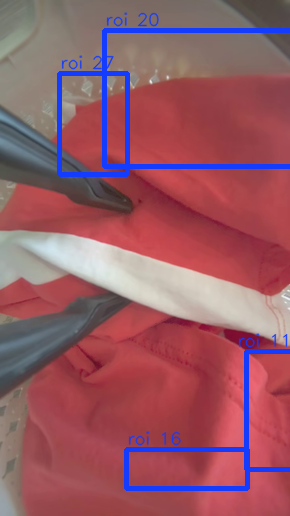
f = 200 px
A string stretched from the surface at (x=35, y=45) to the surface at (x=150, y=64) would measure 13.7 centimeters.
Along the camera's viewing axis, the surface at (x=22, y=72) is 21.3 centimeters out.
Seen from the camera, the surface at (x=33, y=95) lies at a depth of 21.3 centimeters.
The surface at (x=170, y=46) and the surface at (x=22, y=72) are 17.5 centimeters apart.
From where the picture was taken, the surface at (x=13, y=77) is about 21.2 centimeters away.
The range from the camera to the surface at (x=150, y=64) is 22.0 centimeters.
